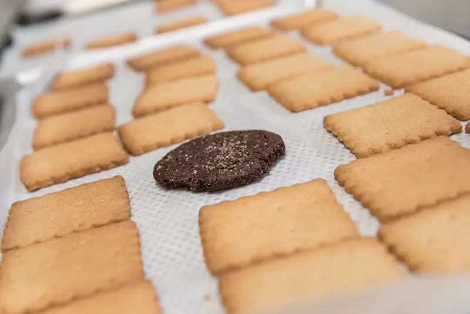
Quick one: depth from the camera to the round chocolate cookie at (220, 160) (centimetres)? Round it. 36 cm
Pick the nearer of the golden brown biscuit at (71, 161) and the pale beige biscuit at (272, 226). the pale beige biscuit
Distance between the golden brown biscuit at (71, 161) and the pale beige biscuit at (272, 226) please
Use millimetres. 136 mm
